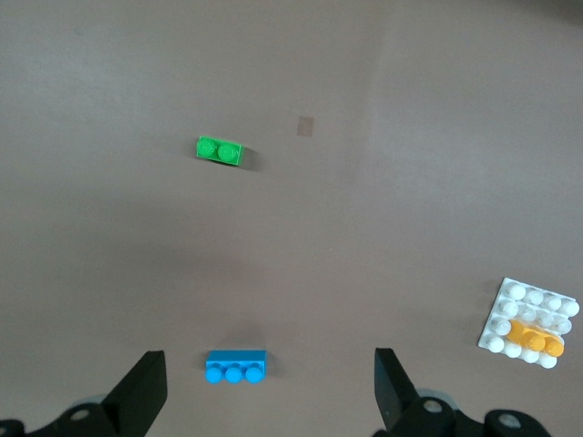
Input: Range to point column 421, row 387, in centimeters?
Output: 61.4 centimeters
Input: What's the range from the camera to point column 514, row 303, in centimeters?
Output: 58.0 centimeters
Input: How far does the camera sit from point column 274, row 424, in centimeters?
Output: 62.3 centimeters
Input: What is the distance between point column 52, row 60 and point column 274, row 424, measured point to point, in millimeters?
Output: 701 millimeters
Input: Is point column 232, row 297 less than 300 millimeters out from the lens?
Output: no
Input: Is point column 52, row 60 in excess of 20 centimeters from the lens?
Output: yes
